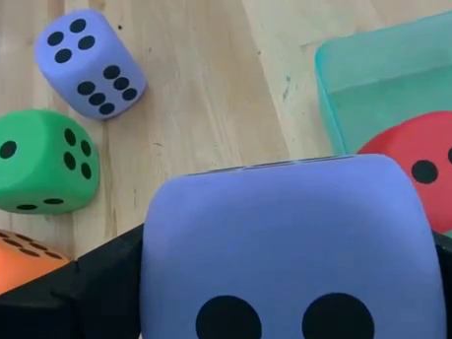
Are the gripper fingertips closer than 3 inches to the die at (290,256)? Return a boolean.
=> true
